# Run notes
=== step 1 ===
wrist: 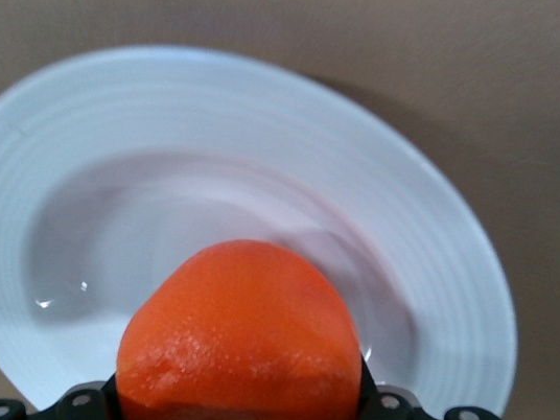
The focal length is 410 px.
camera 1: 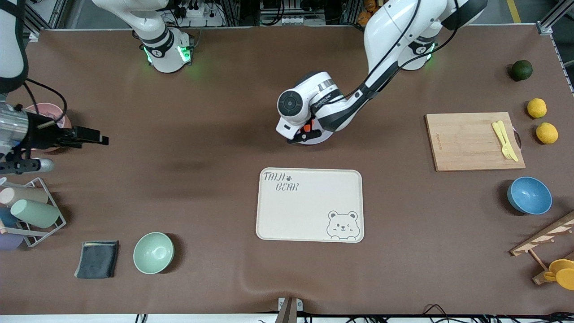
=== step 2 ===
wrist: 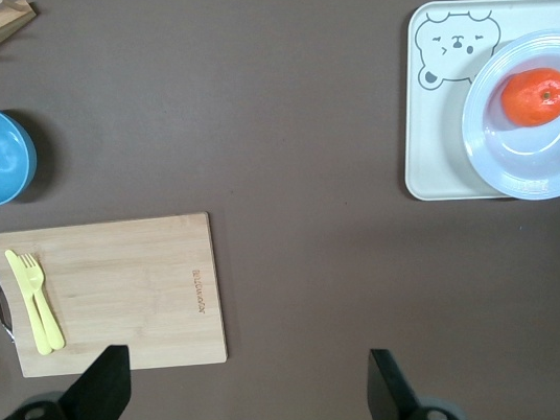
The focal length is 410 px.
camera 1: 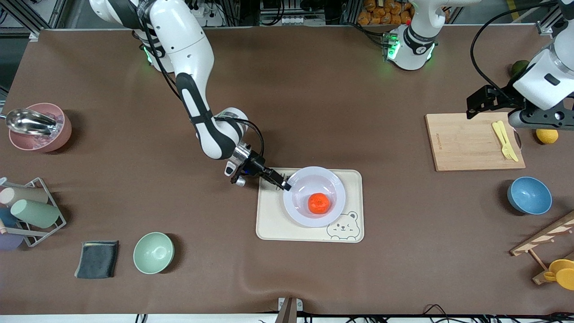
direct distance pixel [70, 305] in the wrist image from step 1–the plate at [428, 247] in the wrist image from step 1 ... 15.4 centimeters
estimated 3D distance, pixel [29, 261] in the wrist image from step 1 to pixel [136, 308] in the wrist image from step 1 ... 4.8 centimeters
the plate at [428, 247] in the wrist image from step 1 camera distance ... 12.6 centimeters
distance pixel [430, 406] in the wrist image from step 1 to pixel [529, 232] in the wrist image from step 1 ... 7.3 centimeters
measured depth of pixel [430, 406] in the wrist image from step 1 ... 15.0 centimeters
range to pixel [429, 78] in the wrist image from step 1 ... 12.5 centimeters
